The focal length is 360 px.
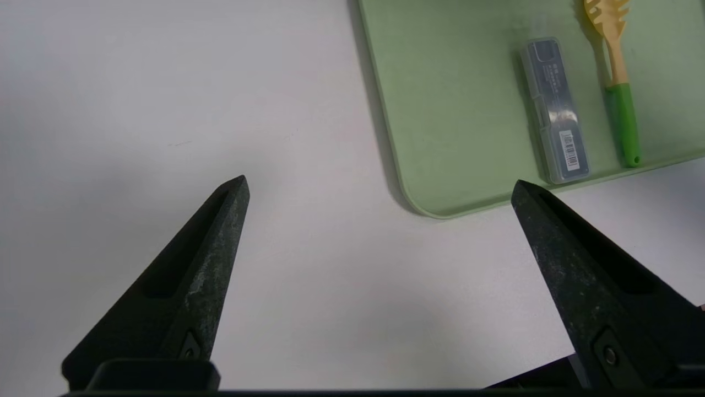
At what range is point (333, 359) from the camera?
25.9 centimetres

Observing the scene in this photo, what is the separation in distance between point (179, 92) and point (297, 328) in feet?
0.613

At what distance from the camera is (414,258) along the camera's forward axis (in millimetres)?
279

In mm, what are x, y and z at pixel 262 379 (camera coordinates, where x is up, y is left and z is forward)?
(-125, 63, 247)

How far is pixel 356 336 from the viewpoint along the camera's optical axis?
0.866 feet

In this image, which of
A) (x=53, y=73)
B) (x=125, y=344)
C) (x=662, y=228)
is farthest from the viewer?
(x=662, y=228)

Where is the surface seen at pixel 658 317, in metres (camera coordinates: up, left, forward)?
(-0.022, -0.059, 0.068)

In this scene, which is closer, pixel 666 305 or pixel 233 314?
pixel 666 305

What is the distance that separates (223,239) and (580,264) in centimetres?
8.9

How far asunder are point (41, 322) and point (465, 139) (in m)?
0.323

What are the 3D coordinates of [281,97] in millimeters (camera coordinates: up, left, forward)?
(77, 52, 264)

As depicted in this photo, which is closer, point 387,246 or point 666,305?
point 666,305

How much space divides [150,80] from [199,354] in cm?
22.9

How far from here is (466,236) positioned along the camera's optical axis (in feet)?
0.952

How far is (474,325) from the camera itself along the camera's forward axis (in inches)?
11.26

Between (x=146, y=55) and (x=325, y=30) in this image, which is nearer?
(x=146, y=55)

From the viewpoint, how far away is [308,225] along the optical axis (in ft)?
0.859

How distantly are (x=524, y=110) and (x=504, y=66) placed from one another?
0.042 metres

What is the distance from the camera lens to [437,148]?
0.942 ft

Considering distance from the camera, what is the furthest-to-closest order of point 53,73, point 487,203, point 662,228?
1. point 662,228
2. point 487,203
3. point 53,73

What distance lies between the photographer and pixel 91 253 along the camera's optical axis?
0.750ft

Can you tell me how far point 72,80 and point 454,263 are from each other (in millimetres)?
303

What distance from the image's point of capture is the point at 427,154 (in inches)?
11.21
